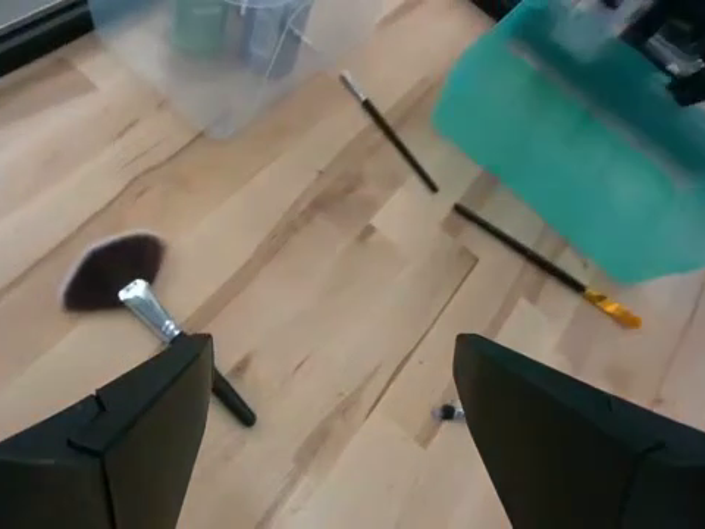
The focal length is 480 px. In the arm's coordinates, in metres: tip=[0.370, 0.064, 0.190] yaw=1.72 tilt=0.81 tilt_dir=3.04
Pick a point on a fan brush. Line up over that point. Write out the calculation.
Fan brush: pixel (119, 279)
Going straight down, the gripper lands at: (229, 437)
Offset right in the picture ≈ -0.077 m
Offset up in the picture ≈ 0.093 m
Picture right, in the arm's axes = (cos(yaw), sin(yaw)) = (cos(1.72), sin(1.72)) = (-0.149, 0.989)
Picture up, in the arm's axes = (-sin(yaw), cos(yaw)) = (-0.989, -0.149)
Move = offset right × picture right + offset up × picture up = -0.077 × (-0.149, 0.989) + 0.093 × (-0.989, -0.149) = (-0.081, -0.090) m
Goal = tip + move = (0.370, 0.064) + (-0.081, -0.090) = (0.289, -0.026) m
Distance to move = √((-0.081)² + (-0.090)²) = 0.121 m
Lined up already (within 0.02 m)? 0.121 ≥ 0.02, so no
